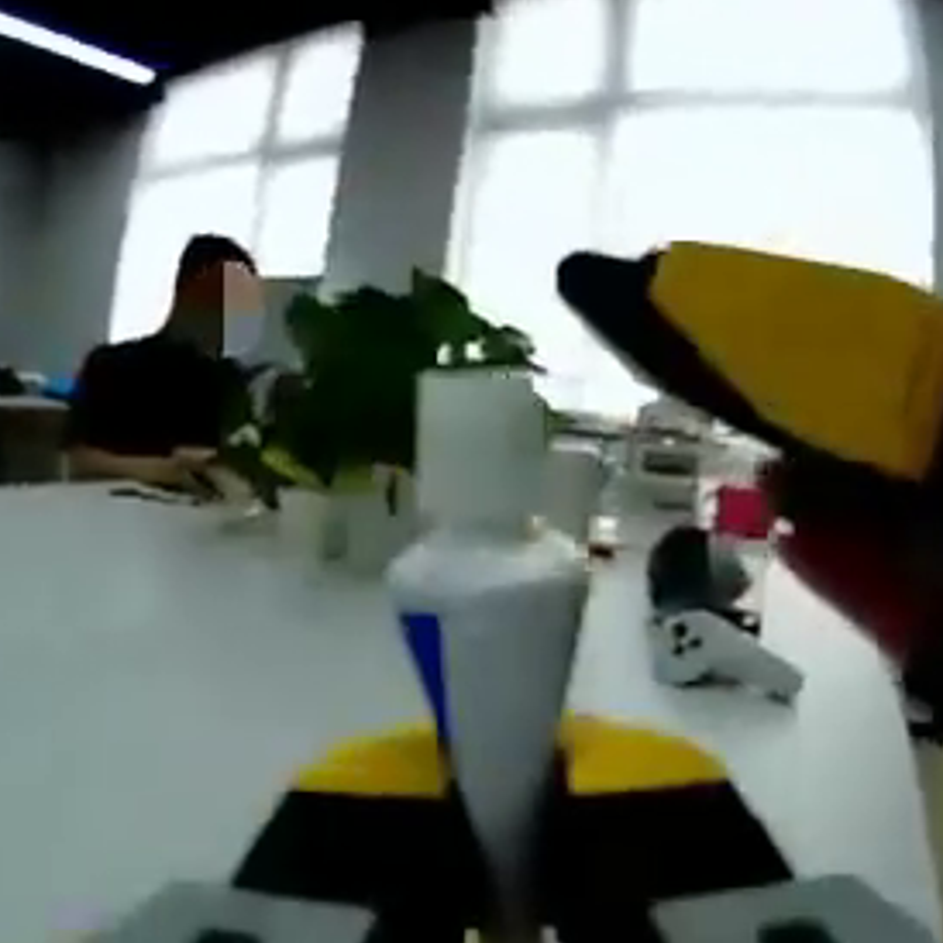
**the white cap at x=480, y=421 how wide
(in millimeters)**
16

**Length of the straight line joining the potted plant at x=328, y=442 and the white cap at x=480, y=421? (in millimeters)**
791

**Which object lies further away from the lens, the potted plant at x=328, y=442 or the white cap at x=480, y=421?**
potted plant

